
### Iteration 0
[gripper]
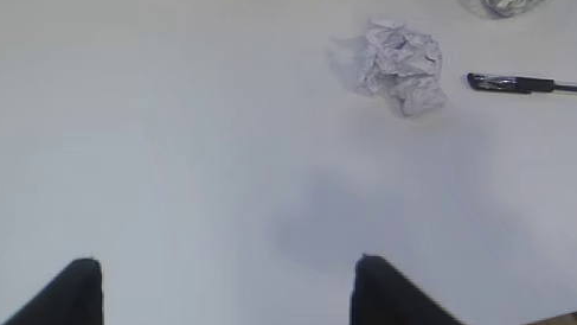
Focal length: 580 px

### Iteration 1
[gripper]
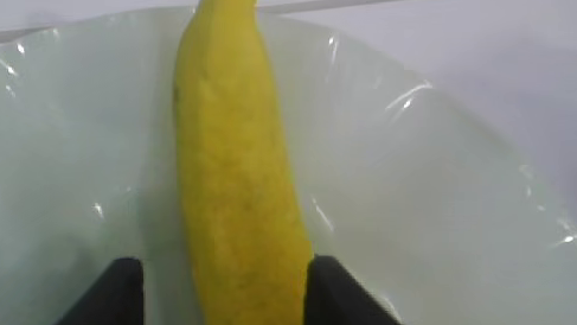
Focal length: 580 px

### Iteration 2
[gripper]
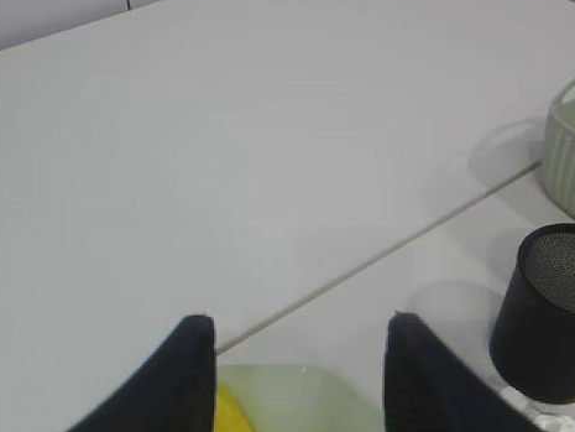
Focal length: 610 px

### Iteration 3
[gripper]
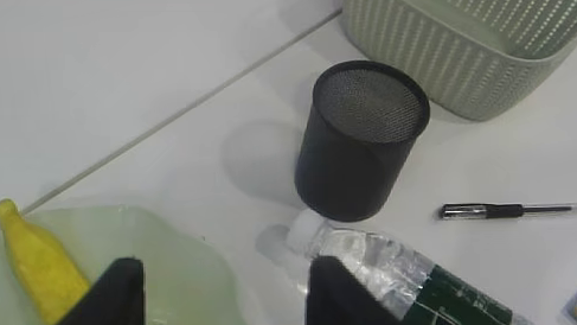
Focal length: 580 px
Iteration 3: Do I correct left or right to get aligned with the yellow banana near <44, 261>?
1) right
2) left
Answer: 2
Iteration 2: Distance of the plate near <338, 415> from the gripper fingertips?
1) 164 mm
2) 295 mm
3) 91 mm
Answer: 2
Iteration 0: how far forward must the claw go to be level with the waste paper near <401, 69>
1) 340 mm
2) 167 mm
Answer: 1
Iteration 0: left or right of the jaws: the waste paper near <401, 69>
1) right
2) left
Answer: 1
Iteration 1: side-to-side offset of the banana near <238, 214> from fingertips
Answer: 4 mm right
